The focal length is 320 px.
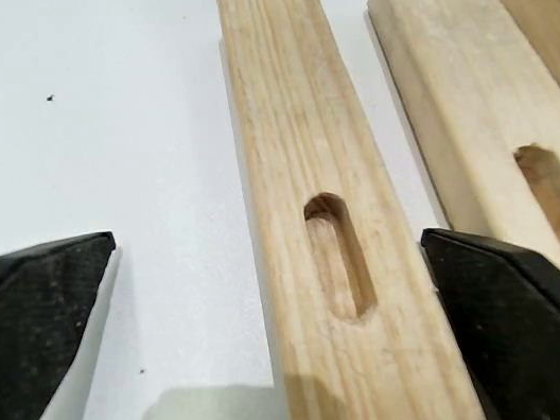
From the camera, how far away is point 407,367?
6.2 centimetres

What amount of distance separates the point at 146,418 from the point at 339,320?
56 millimetres

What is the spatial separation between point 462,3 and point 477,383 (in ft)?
0.388

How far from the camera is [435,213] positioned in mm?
99

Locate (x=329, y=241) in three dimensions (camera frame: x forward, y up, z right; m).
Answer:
(0.085, -0.008, 0.013)

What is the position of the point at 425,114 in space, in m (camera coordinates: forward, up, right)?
(0.102, 0.030, 0.046)

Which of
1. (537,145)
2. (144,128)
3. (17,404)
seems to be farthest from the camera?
(144,128)

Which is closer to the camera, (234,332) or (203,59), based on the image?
(234,332)

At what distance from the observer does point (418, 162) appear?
4.25 inches

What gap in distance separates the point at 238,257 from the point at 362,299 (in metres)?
0.040

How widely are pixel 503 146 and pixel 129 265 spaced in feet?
0.365

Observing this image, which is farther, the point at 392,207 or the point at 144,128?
the point at 144,128

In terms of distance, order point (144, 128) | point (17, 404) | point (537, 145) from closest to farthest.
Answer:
point (17, 404) → point (537, 145) → point (144, 128)

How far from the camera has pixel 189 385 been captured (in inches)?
3.24

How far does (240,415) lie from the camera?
3.10 inches

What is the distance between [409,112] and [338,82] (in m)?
0.033

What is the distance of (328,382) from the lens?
2.41 inches

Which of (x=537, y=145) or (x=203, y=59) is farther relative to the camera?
(x=203, y=59)

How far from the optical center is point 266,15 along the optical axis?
114 millimetres

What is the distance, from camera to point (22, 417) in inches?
2.42

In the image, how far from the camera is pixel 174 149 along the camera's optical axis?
116mm

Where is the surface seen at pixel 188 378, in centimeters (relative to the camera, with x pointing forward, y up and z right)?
(8.3, -4.4, -2.4)
